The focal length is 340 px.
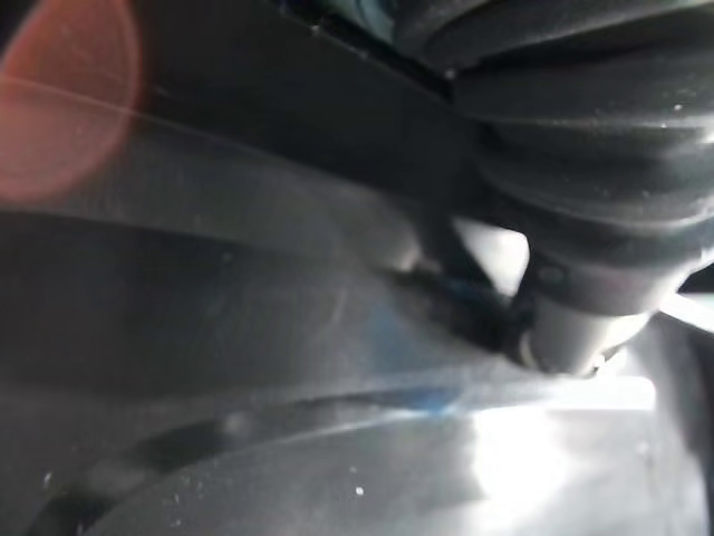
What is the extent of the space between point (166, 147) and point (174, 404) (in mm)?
87

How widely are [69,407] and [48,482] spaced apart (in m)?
0.02

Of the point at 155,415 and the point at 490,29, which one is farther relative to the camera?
the point at 155,415

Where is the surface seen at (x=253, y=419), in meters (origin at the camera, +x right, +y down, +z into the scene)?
(-0.041, 0.051, 0.123)

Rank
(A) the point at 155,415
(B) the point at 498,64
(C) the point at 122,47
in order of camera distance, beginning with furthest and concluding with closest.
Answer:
(C) the point at 122,47
(A) the point at 155,415
(B) the point at 498,64

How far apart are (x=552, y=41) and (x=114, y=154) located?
0.13m

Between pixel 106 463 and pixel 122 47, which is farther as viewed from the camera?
pixel 122 47

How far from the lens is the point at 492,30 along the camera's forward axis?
0.08m

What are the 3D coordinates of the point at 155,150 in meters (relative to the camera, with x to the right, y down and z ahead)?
(-0.072, -0.044, 0.114)

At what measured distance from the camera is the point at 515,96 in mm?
80

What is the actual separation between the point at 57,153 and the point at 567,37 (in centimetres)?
15.9

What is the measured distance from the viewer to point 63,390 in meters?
0.11

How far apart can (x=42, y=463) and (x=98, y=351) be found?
0.187ft

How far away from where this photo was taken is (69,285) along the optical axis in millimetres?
126

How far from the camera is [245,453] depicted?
0.12m

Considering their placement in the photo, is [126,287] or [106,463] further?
[126,287]

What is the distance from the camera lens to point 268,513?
0.390ft

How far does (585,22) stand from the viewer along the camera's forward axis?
6.4cm

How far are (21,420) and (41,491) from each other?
0.02 metres

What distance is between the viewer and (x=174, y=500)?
0.11m

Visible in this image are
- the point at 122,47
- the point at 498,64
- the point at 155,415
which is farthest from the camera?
the point at 122,47

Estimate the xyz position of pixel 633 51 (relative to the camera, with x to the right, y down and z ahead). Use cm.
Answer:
(4.8, -4.1, 6.1)

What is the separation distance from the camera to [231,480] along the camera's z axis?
0.11 meters
